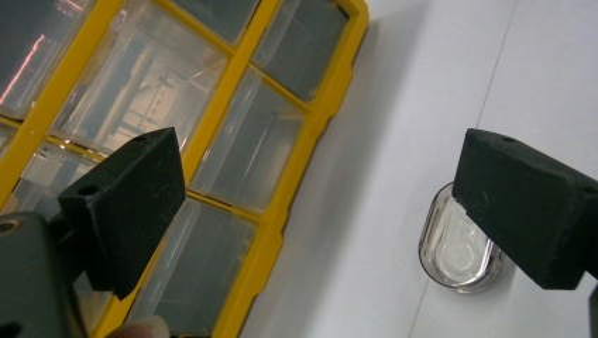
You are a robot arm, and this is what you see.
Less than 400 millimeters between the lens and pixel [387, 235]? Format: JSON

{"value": true}

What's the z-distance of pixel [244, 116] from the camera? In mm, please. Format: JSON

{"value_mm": 256}

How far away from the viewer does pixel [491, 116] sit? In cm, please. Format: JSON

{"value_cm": 20.2}

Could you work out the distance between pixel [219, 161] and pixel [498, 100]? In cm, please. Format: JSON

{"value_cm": 20.7}

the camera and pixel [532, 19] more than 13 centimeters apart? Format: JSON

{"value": true}

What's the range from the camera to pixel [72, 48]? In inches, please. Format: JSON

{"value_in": 7.5}

